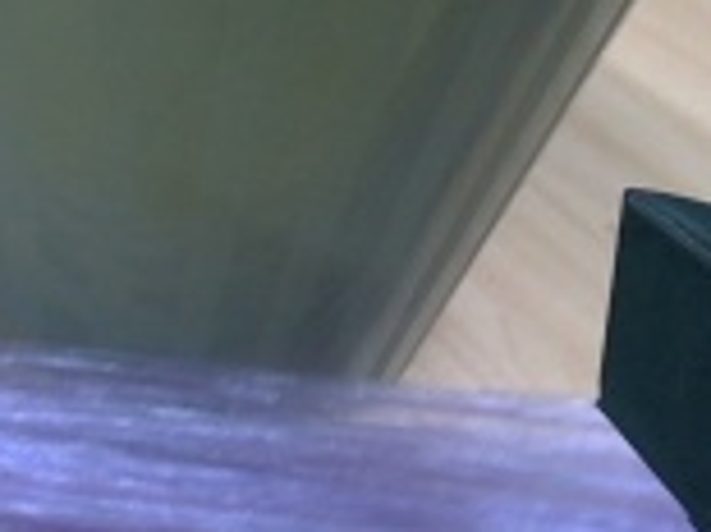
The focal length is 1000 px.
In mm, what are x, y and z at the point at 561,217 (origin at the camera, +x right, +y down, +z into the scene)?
(66, -17, 340)

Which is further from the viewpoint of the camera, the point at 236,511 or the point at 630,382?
the point at 236,511

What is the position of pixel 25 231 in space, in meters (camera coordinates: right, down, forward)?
(-0.062, -0.006, 0.180)

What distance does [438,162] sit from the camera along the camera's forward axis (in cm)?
18.2

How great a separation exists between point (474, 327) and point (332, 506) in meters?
0.11

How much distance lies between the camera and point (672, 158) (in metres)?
0.37

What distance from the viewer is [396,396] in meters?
0.22

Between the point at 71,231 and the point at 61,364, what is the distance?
36 mm

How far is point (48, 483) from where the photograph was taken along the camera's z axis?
193 mm

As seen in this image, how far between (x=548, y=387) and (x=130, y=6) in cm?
18.7

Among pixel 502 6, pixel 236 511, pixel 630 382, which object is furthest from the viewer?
pixel 236 511

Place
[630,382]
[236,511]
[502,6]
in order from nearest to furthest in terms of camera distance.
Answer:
1. [630,382]
2. [502,6]
3. [236,511]

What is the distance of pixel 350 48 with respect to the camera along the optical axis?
0.15 m

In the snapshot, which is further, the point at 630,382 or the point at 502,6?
the point at 502,6

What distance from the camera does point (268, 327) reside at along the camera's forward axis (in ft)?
0.67

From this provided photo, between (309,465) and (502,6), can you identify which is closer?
(502,6)

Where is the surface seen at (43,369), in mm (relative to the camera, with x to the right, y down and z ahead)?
(-64, 21, 199)

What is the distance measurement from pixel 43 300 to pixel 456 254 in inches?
3.47

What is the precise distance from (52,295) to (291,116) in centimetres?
6.7

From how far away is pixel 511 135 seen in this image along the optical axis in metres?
0.19

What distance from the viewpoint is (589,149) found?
1.208 feet

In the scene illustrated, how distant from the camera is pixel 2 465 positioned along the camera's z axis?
0.629 feet

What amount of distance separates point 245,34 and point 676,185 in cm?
25.3
